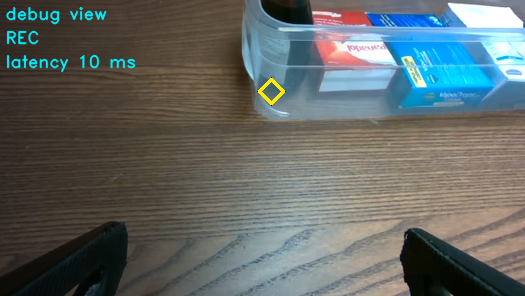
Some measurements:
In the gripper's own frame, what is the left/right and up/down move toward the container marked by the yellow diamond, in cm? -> right: 0.7 cm, up: 0.7 cm
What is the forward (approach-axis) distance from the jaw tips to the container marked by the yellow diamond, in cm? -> 13.8 cm
